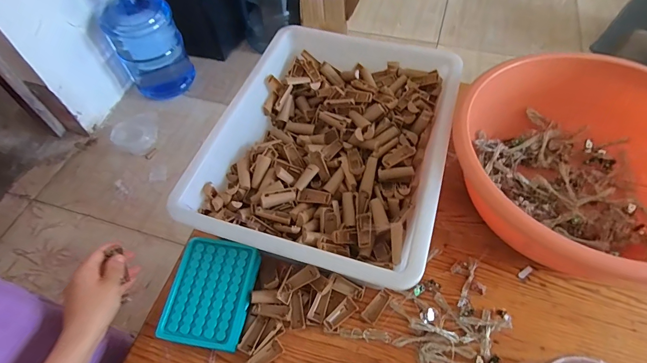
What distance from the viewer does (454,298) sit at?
49.7 centimetres

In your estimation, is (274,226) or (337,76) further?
(337,76)

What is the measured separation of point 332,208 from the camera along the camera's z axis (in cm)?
51.3

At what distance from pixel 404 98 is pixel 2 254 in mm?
1243

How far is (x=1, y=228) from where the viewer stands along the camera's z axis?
112.9 cm

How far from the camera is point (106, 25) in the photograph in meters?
1.382

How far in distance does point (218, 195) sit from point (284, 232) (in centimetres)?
11.0

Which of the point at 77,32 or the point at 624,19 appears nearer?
the point at 77,32

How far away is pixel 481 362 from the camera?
444 mm

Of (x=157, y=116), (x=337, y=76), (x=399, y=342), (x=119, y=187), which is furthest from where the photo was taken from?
(x=157, y=116)

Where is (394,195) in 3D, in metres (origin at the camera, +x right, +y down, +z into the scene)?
(0.099, 0.019, 0.511)

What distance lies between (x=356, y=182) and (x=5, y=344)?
435 millimetres

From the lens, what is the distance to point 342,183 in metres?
0.547

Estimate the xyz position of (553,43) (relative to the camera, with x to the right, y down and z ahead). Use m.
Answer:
(1.030, -0.615, 1.636)

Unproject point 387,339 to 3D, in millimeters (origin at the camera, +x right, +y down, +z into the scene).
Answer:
(83, 204, 474)

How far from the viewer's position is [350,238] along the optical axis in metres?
0.492

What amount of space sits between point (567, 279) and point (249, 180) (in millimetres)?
473

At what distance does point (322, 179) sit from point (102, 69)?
135.5 centimetres

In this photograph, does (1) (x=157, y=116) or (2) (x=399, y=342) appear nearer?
(2) (x=399, y=342)

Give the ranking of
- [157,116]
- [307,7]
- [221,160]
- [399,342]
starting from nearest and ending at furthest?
[399,342], [221,160], [157,116], [307,7]

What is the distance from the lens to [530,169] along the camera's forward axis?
23.74 inches

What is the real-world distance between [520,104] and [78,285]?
0.679 m

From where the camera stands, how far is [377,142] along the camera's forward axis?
1.824 feet
